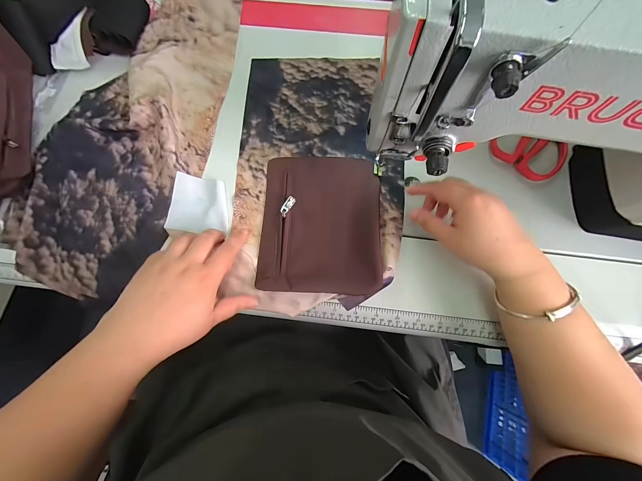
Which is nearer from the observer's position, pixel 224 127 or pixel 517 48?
pixel 517 48

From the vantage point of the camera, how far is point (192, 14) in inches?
17.80

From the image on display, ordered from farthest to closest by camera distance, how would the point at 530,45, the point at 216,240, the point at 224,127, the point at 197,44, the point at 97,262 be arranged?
1. the point at 197,44
2. the point at 224,127
3. the point at 97,262
4. the point at 216,240
5. the point at 530,45

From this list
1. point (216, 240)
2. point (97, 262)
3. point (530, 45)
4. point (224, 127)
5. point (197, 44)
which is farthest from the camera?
point (197, 44)

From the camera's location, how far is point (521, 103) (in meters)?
0.19

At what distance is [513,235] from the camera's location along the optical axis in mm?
261

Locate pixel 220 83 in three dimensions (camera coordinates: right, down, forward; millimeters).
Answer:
(-154, -242, 417)

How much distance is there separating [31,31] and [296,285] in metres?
0.53

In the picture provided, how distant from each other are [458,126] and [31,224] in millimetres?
497

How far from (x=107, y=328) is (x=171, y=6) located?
530 millimetres

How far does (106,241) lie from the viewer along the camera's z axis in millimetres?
342

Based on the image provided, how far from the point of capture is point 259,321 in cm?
41.6

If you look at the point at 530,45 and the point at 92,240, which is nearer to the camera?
the point at 530,45

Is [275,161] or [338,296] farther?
[275,161]

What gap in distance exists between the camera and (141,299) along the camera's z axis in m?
0.24

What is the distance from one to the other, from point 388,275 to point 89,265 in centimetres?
36.7

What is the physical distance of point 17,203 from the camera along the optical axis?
35.8cm

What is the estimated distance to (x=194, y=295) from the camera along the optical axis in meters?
0.26

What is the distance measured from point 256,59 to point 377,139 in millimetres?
301

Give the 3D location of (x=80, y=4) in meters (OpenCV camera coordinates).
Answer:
(-0.353, -0.346, 0.397)

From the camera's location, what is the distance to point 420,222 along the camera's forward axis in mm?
311

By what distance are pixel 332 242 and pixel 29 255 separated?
14.68 inches

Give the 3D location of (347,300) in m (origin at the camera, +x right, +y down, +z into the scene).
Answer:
(0.031, 0.072, 0.328)
